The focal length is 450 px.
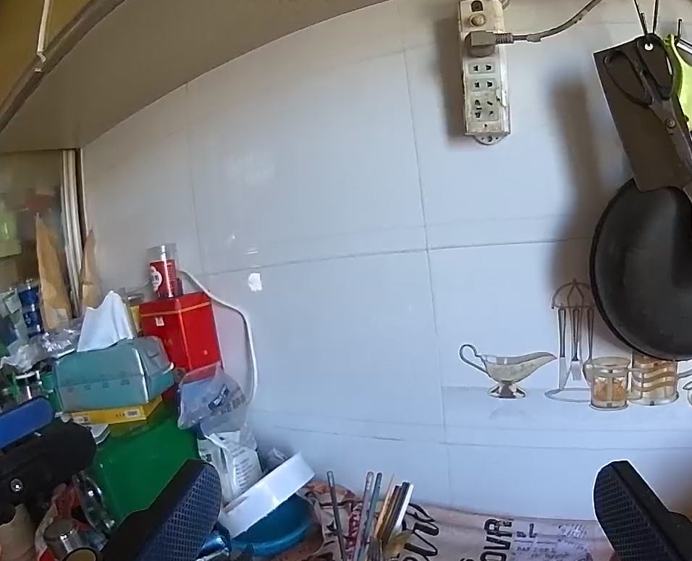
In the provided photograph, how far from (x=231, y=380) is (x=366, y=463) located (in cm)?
27.6

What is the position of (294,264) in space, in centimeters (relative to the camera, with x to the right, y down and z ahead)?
(-8.1, -2.7, 70.8)

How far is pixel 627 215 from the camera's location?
1.330ft

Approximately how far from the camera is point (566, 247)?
509 mm

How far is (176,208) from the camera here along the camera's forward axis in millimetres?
824

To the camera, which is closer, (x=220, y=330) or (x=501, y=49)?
(x=501, y=49)

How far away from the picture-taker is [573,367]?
52.2 centimetres

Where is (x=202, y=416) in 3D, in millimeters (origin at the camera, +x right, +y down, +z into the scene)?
(-225, 201, 641)

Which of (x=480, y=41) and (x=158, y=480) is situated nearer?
(x=480, y=41)

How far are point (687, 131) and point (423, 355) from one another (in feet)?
1.499

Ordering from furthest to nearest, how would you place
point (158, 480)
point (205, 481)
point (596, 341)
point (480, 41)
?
1. point (158, 480)
2. point (596, 341)
3. point (480, 41)
4. point (205, 481)

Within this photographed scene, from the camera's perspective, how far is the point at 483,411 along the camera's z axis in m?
0.591

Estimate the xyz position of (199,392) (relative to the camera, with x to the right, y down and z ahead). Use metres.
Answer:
(-0.236, 0.169, 0.667)

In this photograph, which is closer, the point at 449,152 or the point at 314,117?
the point at 449,152

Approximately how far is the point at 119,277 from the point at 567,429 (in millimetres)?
962

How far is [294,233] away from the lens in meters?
0.698

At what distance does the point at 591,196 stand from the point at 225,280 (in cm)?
60.4

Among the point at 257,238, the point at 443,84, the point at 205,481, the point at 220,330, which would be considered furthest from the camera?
the point at 220,330

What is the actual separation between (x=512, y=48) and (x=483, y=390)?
0.472 m

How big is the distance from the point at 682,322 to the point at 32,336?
46.92 inches

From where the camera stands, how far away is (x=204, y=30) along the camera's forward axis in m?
0.579

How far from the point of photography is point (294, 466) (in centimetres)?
64.1

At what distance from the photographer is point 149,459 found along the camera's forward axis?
61.2 cm
